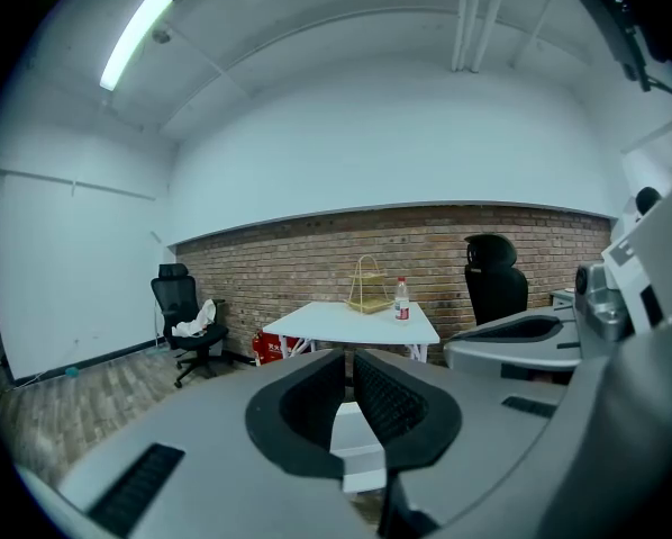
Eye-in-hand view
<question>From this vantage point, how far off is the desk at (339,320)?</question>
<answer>34.6 inches</answer>
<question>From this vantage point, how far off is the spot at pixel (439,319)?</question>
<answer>41.8 inches</answer>
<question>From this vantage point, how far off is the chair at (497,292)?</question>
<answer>22.2 inches</answer>
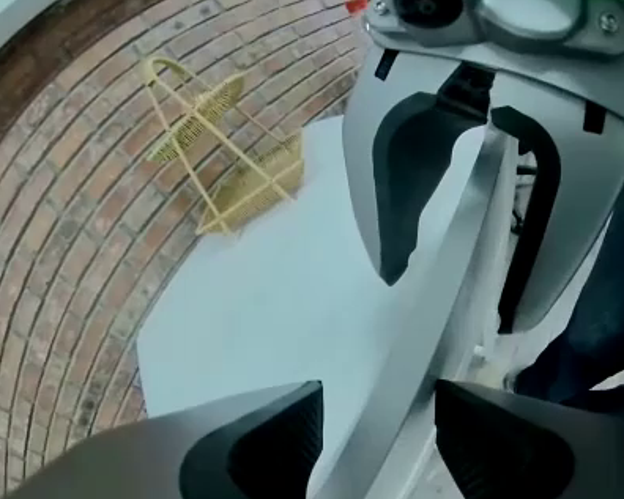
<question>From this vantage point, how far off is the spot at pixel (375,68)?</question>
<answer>3.7 inches</answer>
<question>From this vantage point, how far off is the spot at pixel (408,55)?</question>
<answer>3.2 inches</answer>
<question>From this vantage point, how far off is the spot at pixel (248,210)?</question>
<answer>17.6 inches</answer>
